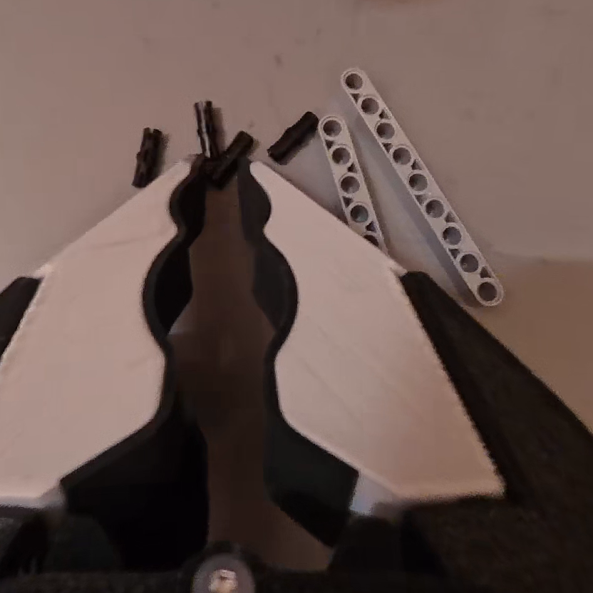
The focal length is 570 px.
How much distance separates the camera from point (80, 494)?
65 mm

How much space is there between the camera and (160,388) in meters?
0.076

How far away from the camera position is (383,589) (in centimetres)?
5.7

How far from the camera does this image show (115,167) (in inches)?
5.77

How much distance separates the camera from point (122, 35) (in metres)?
0.150

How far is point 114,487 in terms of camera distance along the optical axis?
69 millimetres

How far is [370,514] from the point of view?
7.0 cm
